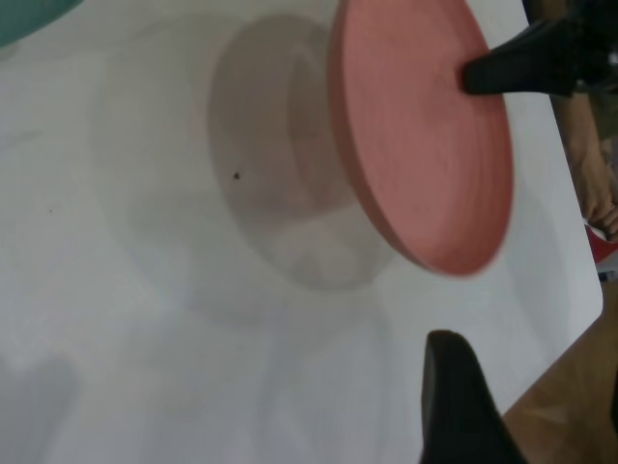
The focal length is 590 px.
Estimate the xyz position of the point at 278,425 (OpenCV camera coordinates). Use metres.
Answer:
(-0.022, 0.112, 0.356)

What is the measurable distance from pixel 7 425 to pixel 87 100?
0.541 ft

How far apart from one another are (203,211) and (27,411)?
0.138 metres

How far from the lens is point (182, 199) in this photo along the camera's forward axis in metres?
0.340

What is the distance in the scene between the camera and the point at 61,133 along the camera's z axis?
0.303m

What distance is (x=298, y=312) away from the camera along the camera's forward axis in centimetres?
38.2

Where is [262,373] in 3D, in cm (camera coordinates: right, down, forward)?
(-3.2, 8.0, 35.5)

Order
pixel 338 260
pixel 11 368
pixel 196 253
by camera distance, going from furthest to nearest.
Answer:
1. pixel 338 260
2. pixel 196 253
3. pixel 11 368

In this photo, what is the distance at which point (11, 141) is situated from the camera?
286mm

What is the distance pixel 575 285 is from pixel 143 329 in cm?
49.0

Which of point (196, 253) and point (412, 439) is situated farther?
point (412, 439)

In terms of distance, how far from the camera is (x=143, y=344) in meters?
0.310

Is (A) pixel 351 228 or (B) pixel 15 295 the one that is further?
(A) pixel 351 228

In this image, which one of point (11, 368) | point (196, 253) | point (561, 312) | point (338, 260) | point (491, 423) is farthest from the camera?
point (561, 312)

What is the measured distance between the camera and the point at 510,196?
0.363m

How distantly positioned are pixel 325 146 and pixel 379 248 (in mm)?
87

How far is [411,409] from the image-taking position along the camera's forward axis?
43.7 centimetres

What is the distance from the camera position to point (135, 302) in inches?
12.25

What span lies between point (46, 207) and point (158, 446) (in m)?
0.132

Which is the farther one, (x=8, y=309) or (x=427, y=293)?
(x=427, y=293)

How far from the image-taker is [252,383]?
1.147 ft

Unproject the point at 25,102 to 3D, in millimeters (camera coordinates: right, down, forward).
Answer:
(-143, -67, 294)

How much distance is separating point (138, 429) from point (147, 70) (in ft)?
0.645
